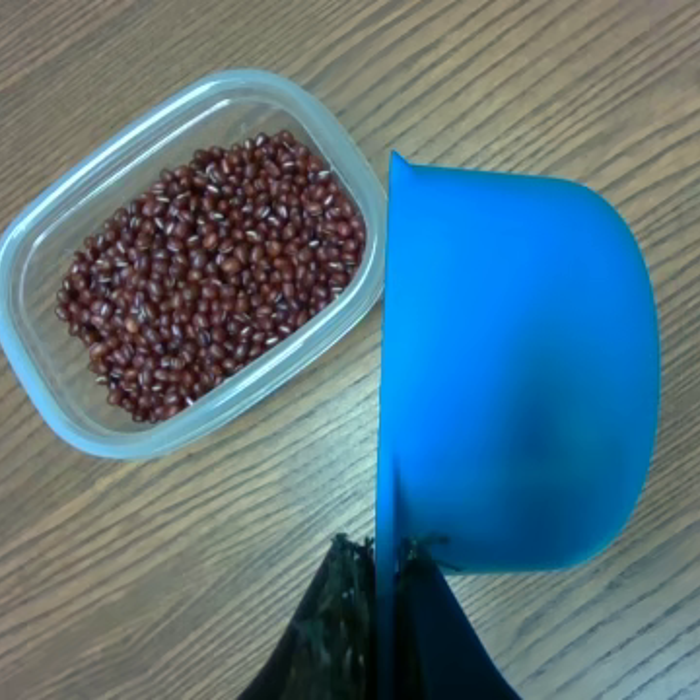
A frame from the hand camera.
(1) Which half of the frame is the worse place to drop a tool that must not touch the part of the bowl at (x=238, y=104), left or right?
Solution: Left
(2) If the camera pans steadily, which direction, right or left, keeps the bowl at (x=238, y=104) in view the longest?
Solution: Left
